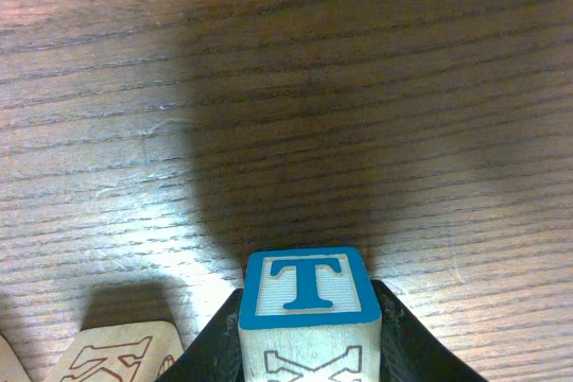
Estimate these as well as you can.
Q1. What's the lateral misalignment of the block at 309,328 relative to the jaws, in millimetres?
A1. 2 to the right

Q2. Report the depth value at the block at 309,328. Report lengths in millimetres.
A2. 68

